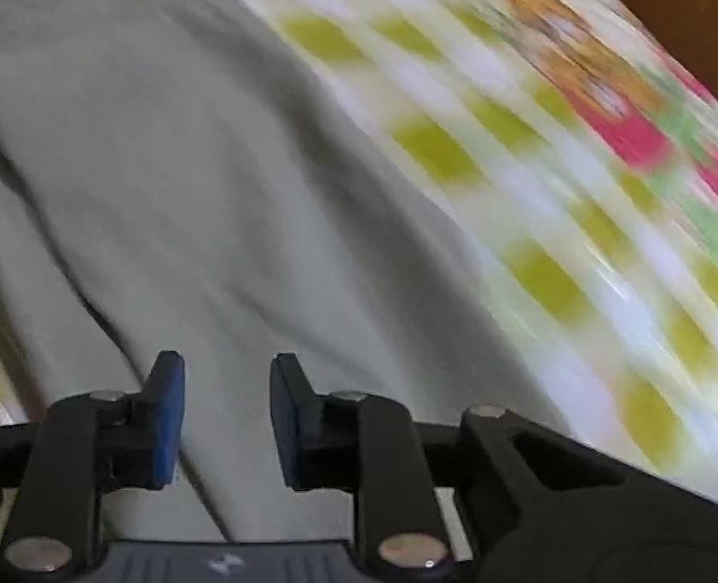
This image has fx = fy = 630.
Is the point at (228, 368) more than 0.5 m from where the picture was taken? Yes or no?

No.

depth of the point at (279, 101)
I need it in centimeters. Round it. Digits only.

32

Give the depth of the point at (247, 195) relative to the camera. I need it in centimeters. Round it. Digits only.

27

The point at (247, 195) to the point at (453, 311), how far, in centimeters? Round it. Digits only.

10

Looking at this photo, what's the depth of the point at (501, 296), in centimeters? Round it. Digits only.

34

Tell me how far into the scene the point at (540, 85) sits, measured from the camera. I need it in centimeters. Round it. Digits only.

57

